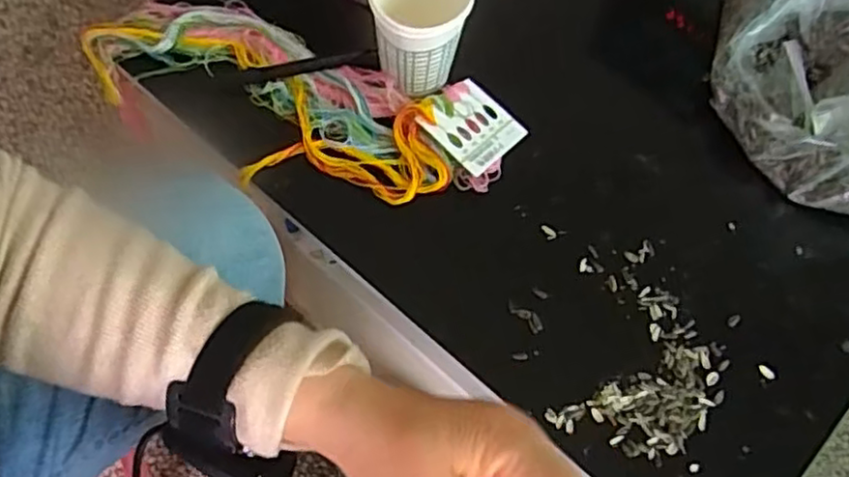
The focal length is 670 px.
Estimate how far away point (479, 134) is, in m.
0.505
